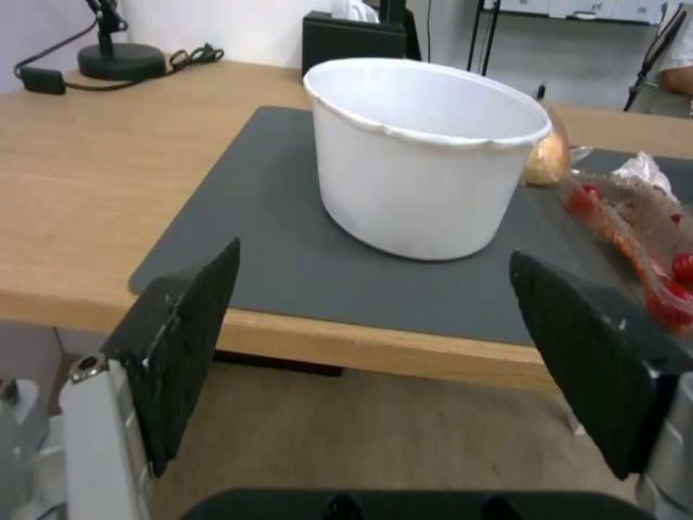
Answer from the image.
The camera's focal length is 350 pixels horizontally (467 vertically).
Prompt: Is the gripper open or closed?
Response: Open

Prompt: please estimate depth for the bowl @ (426, 154)
Tell me briefly.
Response: 25.8 centimeters from the camera.

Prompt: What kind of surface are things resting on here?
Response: They are on a light wooden table partly covered by dark grey mats.

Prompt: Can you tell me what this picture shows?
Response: A robot gripper with two dark fingers faces a wooden table holding a white tub on a grey mat, with a clear bag of red items to the right and a black stand and cable in the background.

